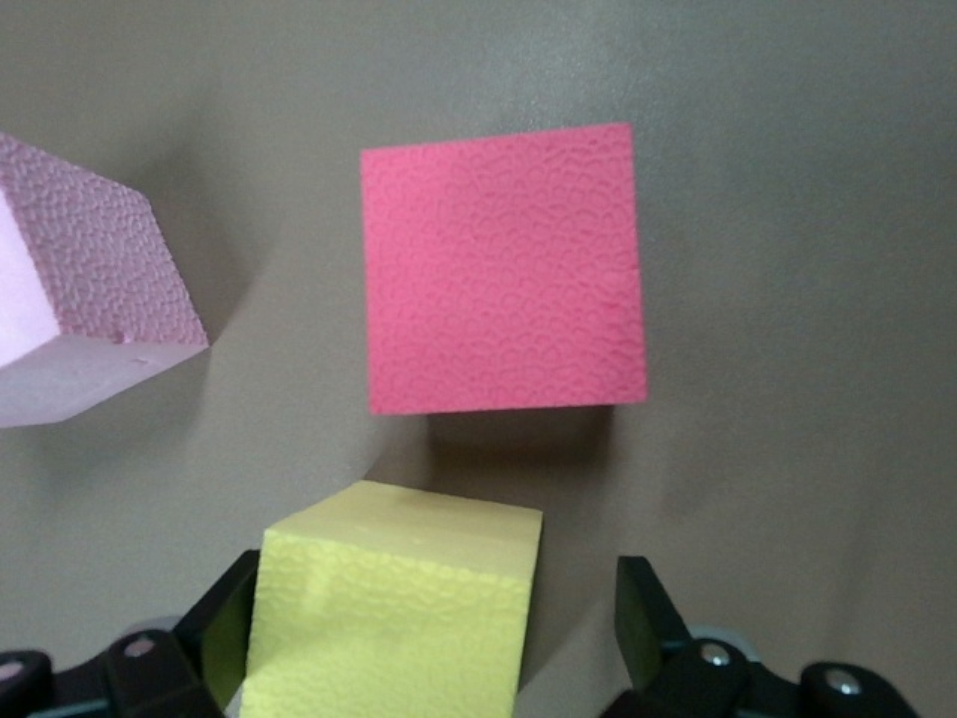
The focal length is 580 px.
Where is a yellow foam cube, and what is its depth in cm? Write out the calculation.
Position in the image: (394, 590)
Edges: (255, 593), (525, 626)
Size in the image = √((525 - 255)² + (626 - 593)²) = 272 px
True size ≈ 5.9 cm
Distance = focal length × true size / size in the image = 580 × 5.9 / 272 = 12.6 cm
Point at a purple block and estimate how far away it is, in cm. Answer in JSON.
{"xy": [97, 314], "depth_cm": 15.2}
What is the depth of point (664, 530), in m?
0.18
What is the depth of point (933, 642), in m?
0.17
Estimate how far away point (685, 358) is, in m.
0.18
